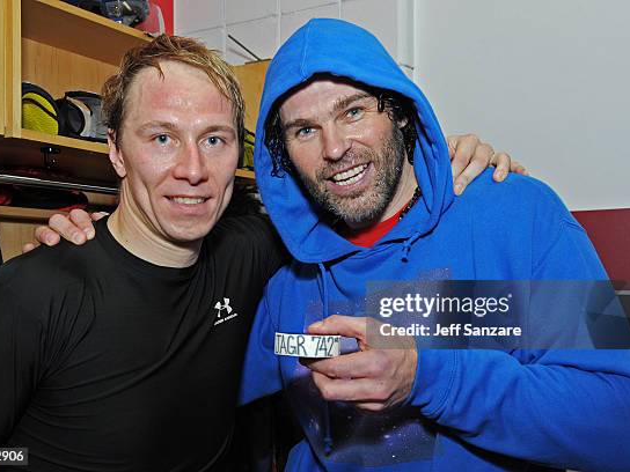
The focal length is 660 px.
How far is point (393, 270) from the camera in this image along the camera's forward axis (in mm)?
1175

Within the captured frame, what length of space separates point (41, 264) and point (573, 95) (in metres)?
1.48

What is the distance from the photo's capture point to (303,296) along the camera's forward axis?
1.28m

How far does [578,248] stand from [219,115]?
64 cm

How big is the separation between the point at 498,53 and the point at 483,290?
3.63 ft

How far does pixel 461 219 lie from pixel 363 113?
26 centimetres

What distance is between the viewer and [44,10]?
1634 millimetres

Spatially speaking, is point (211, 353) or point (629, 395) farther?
point (211, 353)

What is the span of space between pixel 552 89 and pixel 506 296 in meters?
1.02

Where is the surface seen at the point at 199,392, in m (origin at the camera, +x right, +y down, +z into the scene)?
(-0.21, 0.28, 1.19)

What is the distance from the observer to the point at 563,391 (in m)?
0.93

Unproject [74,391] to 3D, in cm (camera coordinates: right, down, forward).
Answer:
(-39, 25, 106)

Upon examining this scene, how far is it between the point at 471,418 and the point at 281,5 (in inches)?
71.3

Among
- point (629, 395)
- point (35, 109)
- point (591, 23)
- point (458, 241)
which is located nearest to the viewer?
point (629, 395)

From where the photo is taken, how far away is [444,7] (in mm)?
2075

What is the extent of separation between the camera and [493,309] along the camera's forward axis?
109cm

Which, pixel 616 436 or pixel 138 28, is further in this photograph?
pixel 138 28

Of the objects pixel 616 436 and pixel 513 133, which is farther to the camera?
pixel 513 133

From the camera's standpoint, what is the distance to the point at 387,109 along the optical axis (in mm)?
1227

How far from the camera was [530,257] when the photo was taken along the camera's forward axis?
1.06 m

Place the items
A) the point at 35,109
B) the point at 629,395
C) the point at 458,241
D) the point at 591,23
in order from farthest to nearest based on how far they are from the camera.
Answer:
the point at 591,23 > the point at 35,109 > the point at 458,241 > the point at 629,395

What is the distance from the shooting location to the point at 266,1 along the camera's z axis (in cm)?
237

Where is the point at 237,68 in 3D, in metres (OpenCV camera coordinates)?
(-0.28, -0.60, 2.37)
